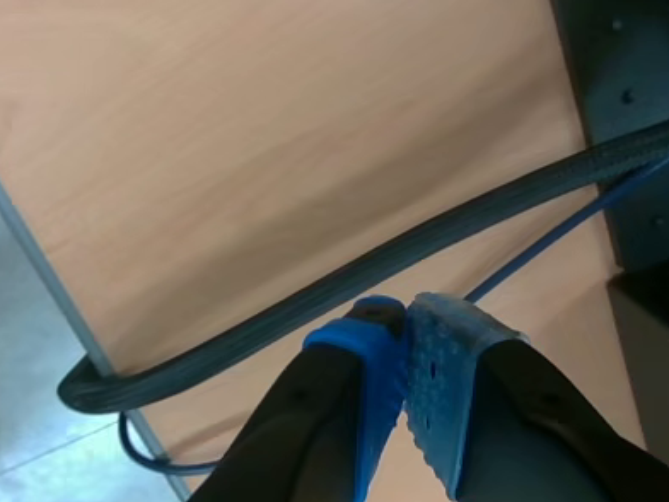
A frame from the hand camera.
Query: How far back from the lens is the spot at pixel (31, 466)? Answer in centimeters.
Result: Depth: 111.8 centimeters.
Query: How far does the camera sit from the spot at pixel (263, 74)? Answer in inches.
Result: Around 11.1 inches.
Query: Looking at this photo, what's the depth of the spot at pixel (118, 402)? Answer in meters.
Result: Roughly 0.301 meters from the viewpoint.
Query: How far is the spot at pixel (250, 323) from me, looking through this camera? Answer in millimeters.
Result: 285 millimeters.
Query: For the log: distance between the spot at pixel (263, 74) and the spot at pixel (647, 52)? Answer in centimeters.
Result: Roughly 16.4 centimeters.
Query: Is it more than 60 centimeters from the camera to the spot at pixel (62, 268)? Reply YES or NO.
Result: NO
